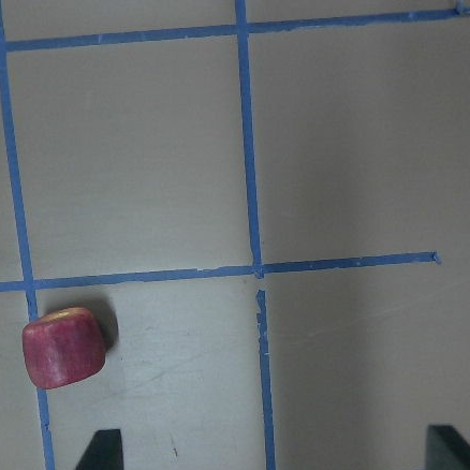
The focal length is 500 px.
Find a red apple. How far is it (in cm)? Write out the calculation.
Location: (63, 346)
Edge pixels: (52, 314), (74, 381)
Apparent size = √((74 − 52)² + (381 − 314)²) = 71 px
Actual size ≈ 6.7 cm
Depth = focal length × actual size ÷ apparent size = 500 × 6.7 ÷ 71 = 47.2 cm
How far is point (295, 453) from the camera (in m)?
0.539
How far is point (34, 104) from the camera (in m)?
0.495
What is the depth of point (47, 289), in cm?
51.8
